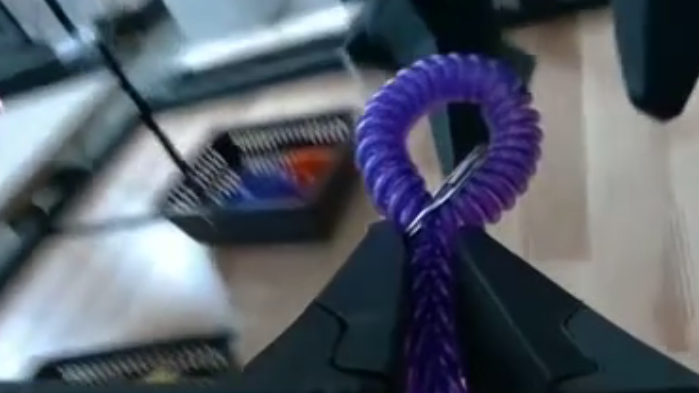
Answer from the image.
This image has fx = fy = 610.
Judging from the image, how far is the spot at pixel (29, 153) from the spot at pixel (244, 337), in cm? -> ~19.6 centimetres
Compute the depth of the spot at pixel (407, 21) in camera coordinates. In cm, please. -> Roughly 19.7 centimetres.
Any idea how far the spot at pixel (14, 0) is from the spot at pixel (478, 339), in cm? -> About 370.0 centimetres, straight-line.
How far does the spot at pixel (478, 339) lie from the point of view of this shot, in cm? -> That's 8.8 centimetres.
Please report the distance between the lens and the spot at pixel (29, 153). In cm, please. -> Estimated at 42.8 centimetres.
Distance of the spot at pixel (110, 286) from the lens, in cm? -> Its depth is about 53.8 centimetres.
Judging from the image, how far is the spot at pixel (407, 21) from the spot at pixel (110, 286), in cm? -> Looks like 43.0 centimetres.
